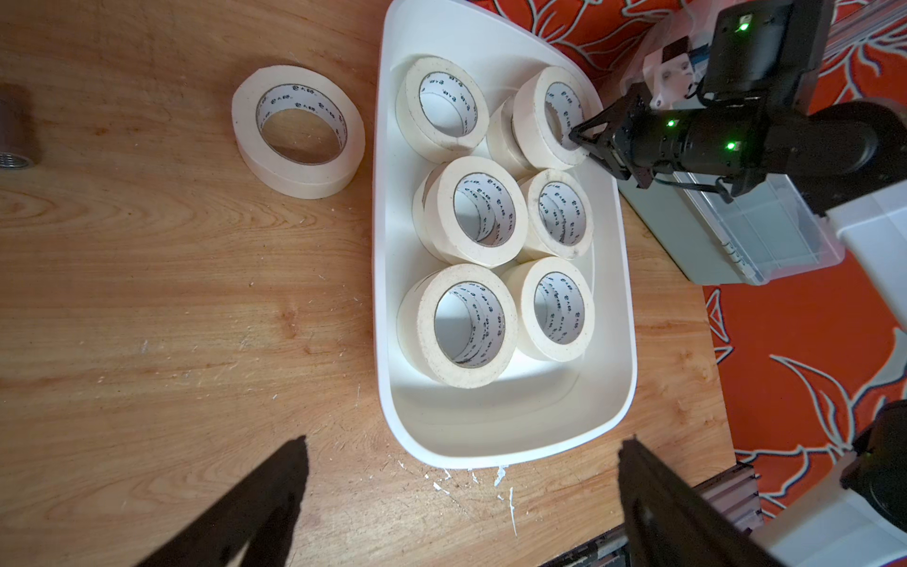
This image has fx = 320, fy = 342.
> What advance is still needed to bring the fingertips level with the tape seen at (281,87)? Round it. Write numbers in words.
twenty-nine centimetres
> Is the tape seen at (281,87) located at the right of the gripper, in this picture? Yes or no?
no
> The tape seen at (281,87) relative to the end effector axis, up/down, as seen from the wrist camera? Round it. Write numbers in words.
up ten centimetres
